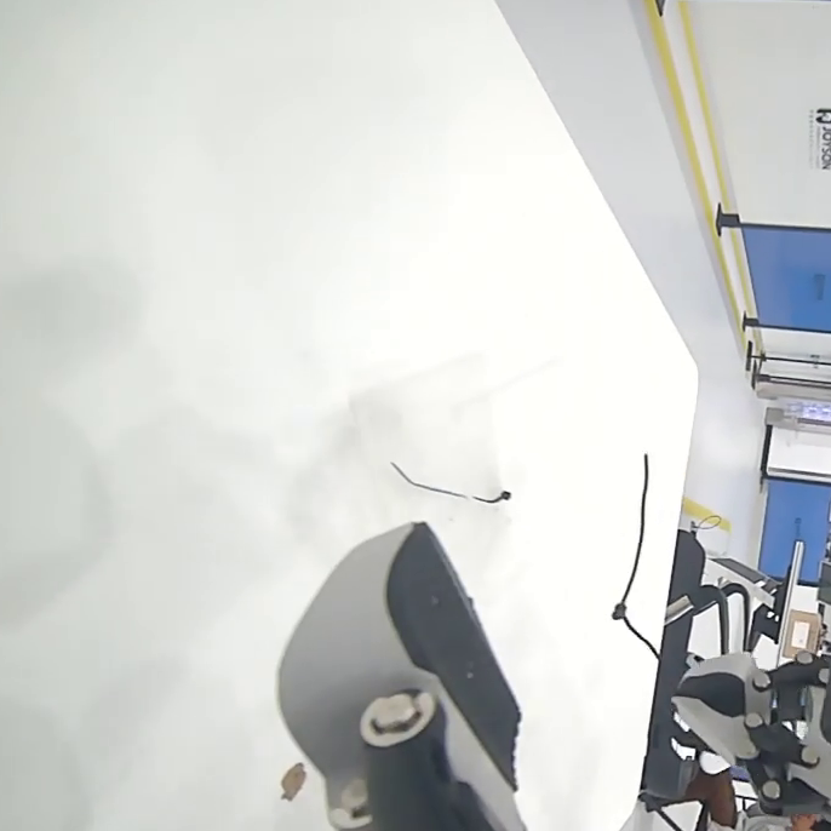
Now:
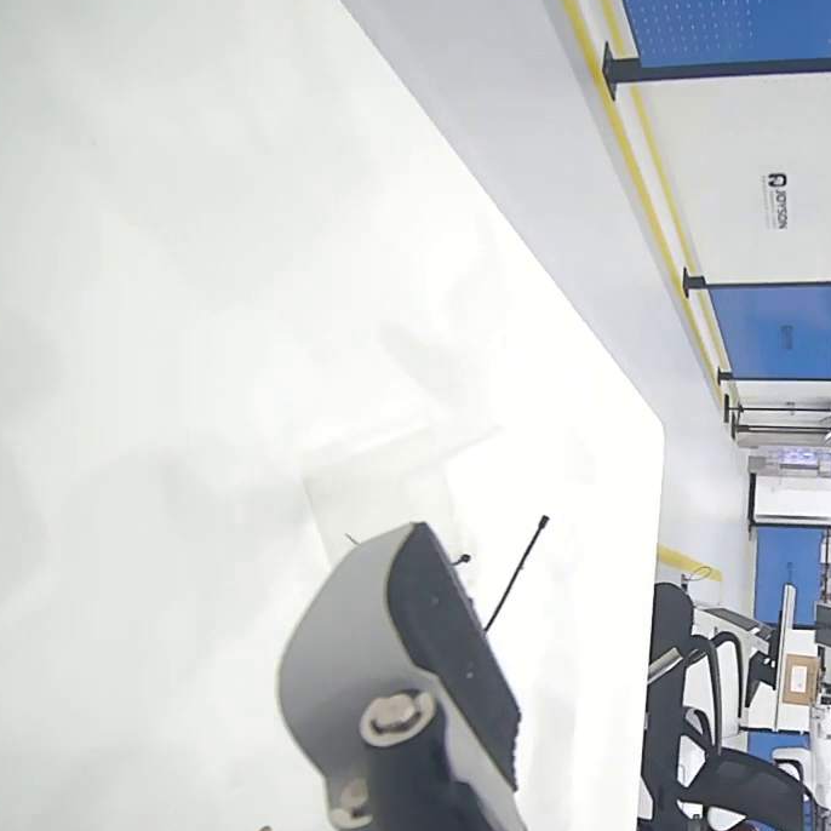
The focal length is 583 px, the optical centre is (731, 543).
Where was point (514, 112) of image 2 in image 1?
[555, 20]
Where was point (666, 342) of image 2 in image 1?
[694, 281]
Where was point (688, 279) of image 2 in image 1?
[722, 216]
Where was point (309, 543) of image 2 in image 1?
[355, 479]
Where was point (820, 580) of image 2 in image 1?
[827, 539]
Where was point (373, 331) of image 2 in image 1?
[427, 251]
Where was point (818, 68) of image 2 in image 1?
out of view
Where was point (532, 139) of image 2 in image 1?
[572, 52]
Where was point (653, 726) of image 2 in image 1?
[657, 671]
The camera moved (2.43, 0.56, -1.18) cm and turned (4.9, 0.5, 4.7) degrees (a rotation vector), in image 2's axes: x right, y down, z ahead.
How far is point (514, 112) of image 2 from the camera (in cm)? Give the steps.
Match in image 1: (555, 20)
Lens distortion: too large to triangulate
Estimated depth ≈ 147.7 cm
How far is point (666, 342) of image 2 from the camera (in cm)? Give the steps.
Match in image 1: (694, 281)
Lens distortion: small
With the camera's turn undone = (694, 281) rotated by (-4.9, -0.5, -4.7) degrees = (672, 343)
Disparity in x = 672 - 666 = 6 px, too small to triangulate
Estimated depth ≈ 319.1 cm
